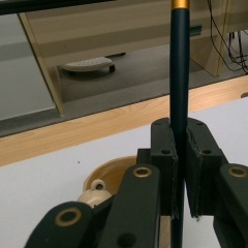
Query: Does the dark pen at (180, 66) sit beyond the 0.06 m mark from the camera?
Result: Yes
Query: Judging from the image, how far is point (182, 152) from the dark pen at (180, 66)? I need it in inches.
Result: 1.4
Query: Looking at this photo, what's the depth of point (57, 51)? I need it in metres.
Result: 1.290
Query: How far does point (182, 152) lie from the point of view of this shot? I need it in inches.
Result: 3.7
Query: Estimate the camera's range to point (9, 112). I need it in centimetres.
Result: 140.7
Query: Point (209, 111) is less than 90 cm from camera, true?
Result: Yes
